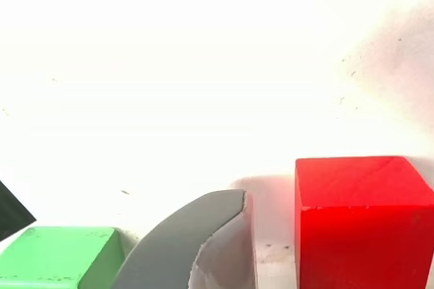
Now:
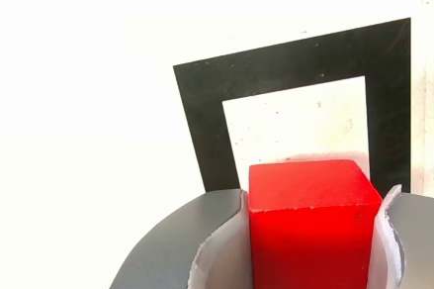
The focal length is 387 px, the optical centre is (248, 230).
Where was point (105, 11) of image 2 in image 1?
out of view
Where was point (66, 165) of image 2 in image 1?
out of view
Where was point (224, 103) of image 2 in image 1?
out of view
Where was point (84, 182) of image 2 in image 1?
out of view
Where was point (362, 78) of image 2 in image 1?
out of view
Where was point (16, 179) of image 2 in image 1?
out of view
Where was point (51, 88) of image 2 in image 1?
out of view
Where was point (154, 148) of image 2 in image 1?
out of view
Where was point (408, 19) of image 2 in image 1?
out of view
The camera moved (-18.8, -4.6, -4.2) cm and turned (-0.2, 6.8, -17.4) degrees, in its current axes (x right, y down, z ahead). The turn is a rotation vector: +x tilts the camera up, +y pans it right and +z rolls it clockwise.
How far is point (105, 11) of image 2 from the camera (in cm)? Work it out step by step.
In image 1: out of view, so can't triangulate
Depth by eye: about 15.9 cm
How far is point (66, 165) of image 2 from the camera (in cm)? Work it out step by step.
In image 1: out of view, so can't triangulate
Depth by eye: about 19.5 cm
